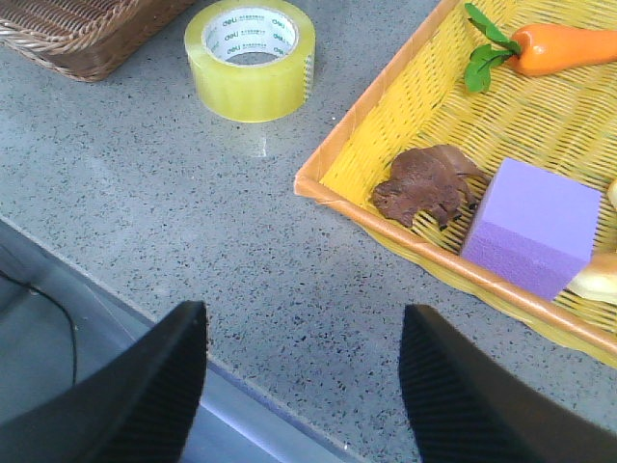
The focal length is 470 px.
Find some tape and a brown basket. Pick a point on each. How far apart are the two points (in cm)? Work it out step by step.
Tape: pixel (260, 92), depth ≈ 39.1 cm
Brown basket: pixel (80, 39), depth ≈ 37.6 cm
Gap in the image plane ≈ 14.4 cm
Depth gap = 39.1 - 37.6 = 1.5 cm
Total distance = sqrt(gap in the image plane^2 + depth gap^2) = sqrt(14.4^2 + 1.5^2) = 14.5 cm
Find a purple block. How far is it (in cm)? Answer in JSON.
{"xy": [532, 231], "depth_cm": 27.4}
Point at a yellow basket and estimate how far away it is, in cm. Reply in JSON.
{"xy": [553, 122], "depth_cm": 40.7}
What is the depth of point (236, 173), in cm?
38.5
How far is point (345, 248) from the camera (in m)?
0.35
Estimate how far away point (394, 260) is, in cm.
34.2
